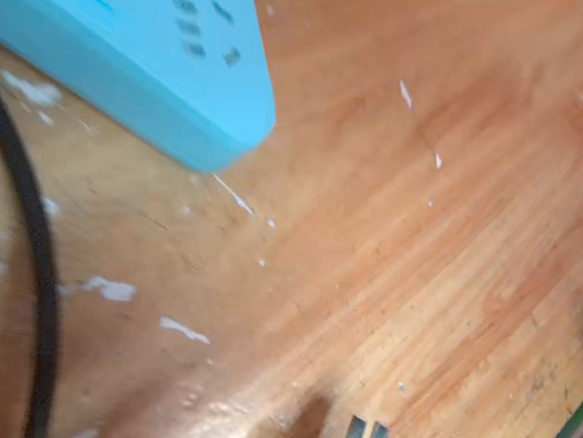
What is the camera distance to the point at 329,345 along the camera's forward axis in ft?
0.644

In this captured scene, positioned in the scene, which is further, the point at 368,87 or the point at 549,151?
the point at 549,151

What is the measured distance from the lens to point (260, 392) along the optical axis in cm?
17.8

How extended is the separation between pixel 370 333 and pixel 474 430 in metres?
0.073

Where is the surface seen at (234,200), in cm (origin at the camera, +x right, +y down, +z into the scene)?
(-2.2, -0.6, 18.7)

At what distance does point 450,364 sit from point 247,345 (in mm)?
104

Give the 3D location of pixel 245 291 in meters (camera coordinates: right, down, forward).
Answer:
(-0.018, 0.026, 0.182)

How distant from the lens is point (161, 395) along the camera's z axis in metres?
0.159

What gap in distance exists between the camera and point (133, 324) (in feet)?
0.521

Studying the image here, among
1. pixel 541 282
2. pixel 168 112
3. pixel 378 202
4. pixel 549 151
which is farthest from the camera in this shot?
pixel 549 151

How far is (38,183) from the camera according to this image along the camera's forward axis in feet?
0.501

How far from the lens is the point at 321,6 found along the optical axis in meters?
0.227

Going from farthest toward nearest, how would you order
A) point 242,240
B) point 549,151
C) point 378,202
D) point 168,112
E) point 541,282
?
1. point 549,151
2. point 541,282
3. point 378,202
4. point 242,240
5. point 168,112

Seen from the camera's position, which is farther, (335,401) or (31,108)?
(335,401)

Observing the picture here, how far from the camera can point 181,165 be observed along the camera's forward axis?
0.587ft

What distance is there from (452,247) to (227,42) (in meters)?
0.144

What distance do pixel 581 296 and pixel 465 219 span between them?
0.097 meters

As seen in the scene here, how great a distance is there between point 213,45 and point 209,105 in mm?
18

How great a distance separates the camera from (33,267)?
14.7 centimetres

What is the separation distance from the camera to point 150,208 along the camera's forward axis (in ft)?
0.558

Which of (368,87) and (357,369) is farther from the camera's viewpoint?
(368,87)

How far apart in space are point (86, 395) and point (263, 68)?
0.375 feet

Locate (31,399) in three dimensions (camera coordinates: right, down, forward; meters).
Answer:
(-0.073, 0.048, 0.129)
